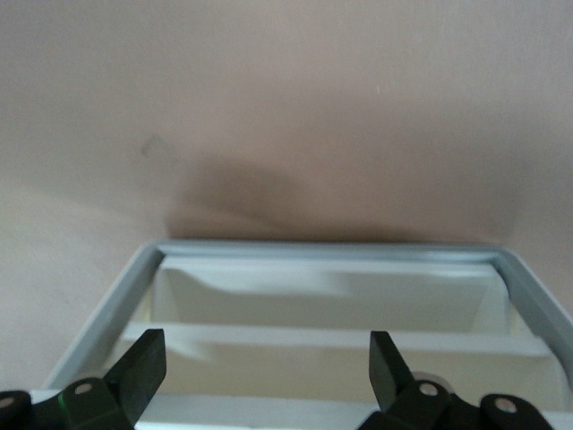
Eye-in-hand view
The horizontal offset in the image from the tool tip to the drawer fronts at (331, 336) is 1.4 in right.
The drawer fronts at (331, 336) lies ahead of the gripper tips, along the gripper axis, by 1.6 in.
